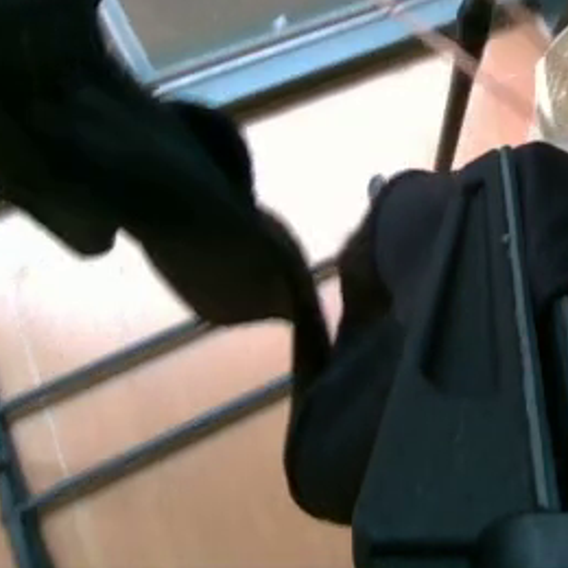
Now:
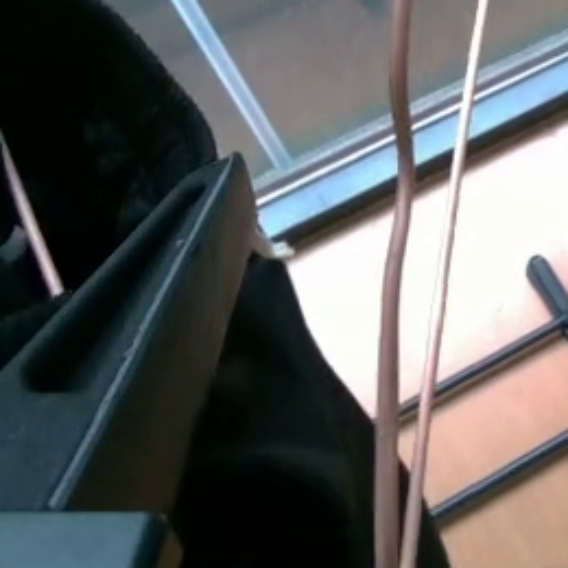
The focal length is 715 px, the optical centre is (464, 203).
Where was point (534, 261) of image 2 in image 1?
[374, 179]
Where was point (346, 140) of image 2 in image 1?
[209, 54]
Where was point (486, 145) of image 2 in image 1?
[343, 73]
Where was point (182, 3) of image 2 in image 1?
out of view
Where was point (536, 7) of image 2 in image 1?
out of view
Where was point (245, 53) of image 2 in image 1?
out of view
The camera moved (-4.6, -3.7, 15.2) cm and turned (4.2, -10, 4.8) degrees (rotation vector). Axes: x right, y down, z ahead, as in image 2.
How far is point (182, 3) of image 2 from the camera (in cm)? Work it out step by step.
In image 1: out of view, so can't triangulate
Depth ≈ 89.4 cm
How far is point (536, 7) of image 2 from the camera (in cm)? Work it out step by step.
In image 1: out of view, so can't triangulate
Depth ≈ 125.2 cm
